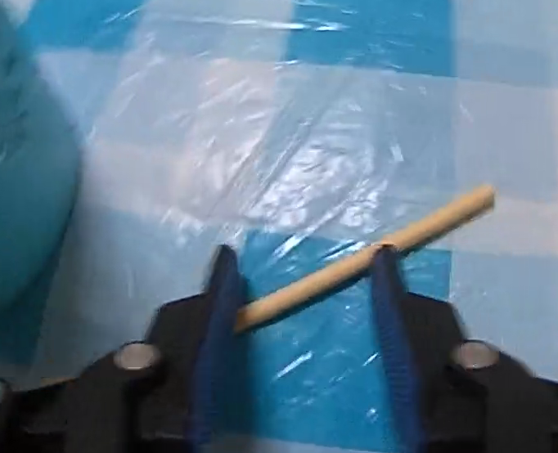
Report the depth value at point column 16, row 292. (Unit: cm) The range from the camera to point column 16, row 292 is 14.3 centimeters.
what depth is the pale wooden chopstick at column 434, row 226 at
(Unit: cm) The distance from the camera to the pale wooden chopstick at column 434, row 226 is 13.7 centimeters.
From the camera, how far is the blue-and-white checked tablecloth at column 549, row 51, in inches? The camera sees the blue-and-white checked tablecloth at column 549, row 51 at a depth of 5.9 inches.
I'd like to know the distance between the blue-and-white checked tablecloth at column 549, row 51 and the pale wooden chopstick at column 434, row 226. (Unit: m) The real-world distance between the blue-and-white checked tablecloth at column 549, row 51 and the pale wooden chopstick at column 434, row 226 is approximately 0.079 meters.
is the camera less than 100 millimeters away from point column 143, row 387 yes
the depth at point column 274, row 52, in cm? The distance from the camera to point column 274, row 52 is 16.2 centimeters.
